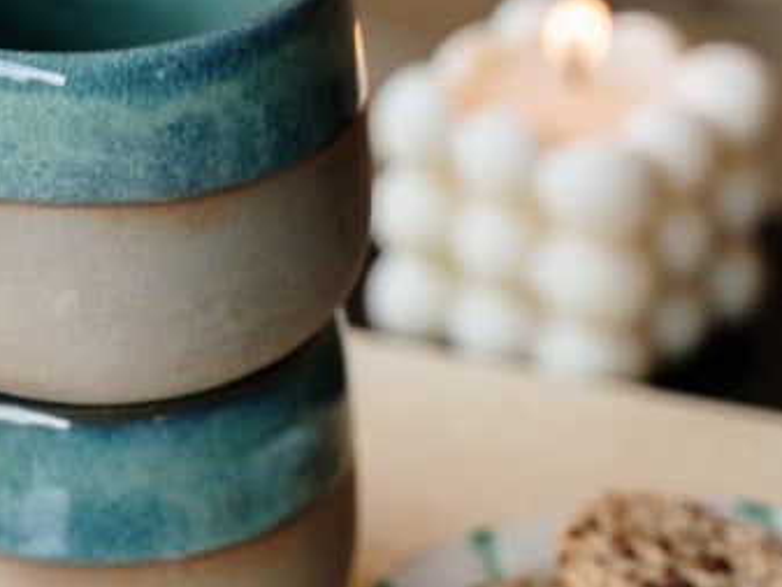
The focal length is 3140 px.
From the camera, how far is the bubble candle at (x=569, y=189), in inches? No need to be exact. ~26 inches
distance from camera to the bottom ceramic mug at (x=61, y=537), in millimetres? ~519 millimetres
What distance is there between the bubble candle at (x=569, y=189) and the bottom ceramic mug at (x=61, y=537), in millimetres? ~181 millimetres
